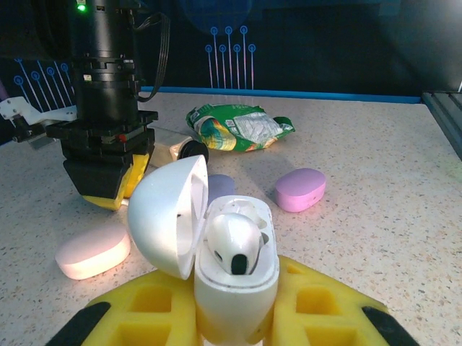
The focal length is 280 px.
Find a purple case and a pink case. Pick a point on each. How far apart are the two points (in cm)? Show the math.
Purple case: at (301, 189), depth ≈ 28.3 cm
Pink case: at (94, 251), depth ≈ 23.0 cm
Offset across the image ≈ 19.0 cm
Depth offset = 28.3 − 23.0 = 5.3 cm
Total distance = √(offset across the image² + depth offset²) = √(19.0² + 5.3²) = 19.7 cm
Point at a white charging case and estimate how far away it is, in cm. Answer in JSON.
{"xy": [238, 277], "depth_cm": 6.0}
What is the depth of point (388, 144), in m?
0.398
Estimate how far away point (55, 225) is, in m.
0.300
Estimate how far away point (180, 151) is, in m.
0.349
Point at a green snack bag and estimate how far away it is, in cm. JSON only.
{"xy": [238, 126], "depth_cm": 42.4}
